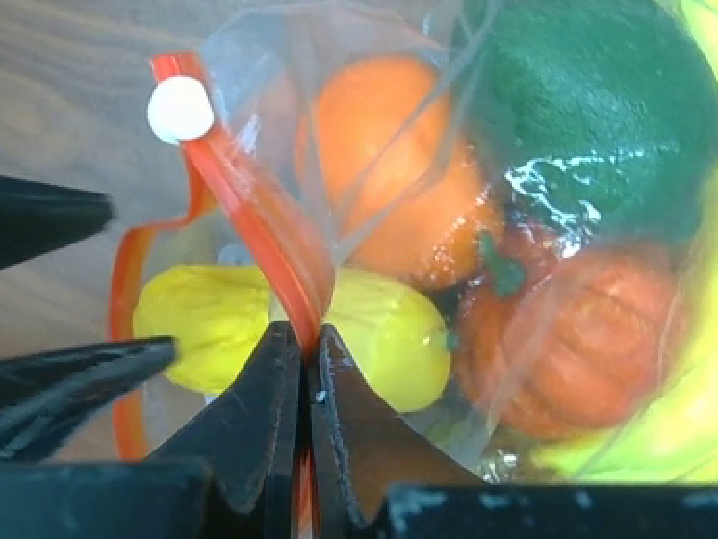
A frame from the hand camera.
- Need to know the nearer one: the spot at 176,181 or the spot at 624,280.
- Looks like the spot at 624,280.
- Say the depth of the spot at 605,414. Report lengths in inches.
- 9.2 in from the camera.
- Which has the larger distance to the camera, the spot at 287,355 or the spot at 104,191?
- It would be the spot at 104,191.
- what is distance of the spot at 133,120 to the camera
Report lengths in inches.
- 13.9 in, roughly.
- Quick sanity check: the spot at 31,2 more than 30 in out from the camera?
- no
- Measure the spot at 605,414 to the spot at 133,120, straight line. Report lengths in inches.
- About 9.7 in.
